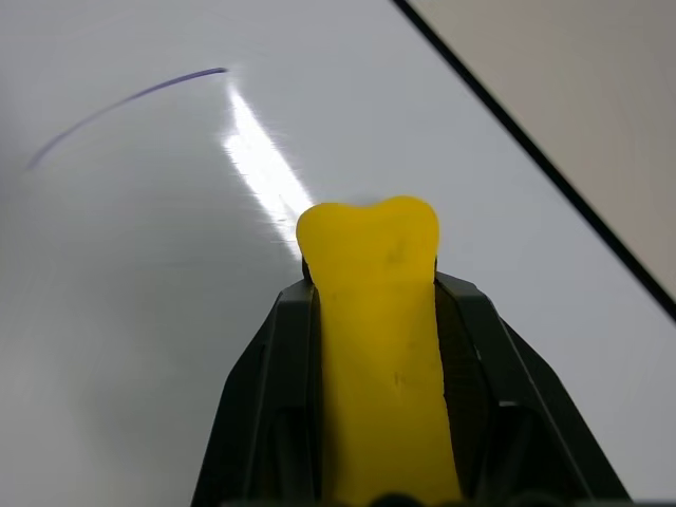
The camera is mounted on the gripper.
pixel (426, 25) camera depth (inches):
5.6
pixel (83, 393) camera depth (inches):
4.3
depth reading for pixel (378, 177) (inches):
5.0
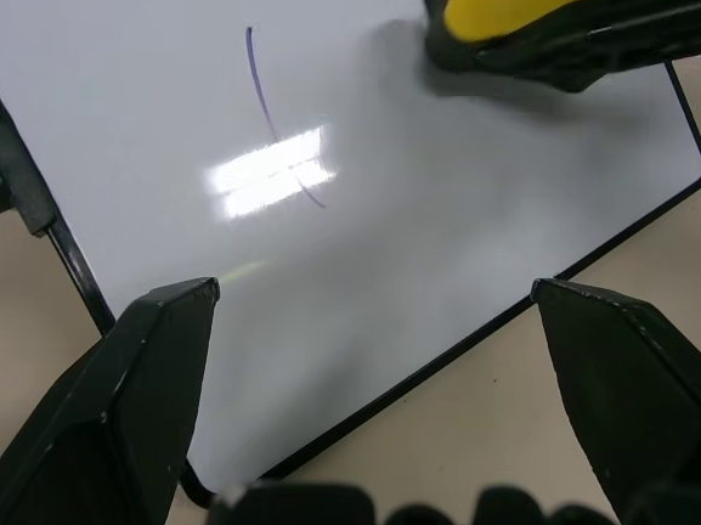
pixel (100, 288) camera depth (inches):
5.4
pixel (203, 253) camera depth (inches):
5.8
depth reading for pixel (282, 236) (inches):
6.2
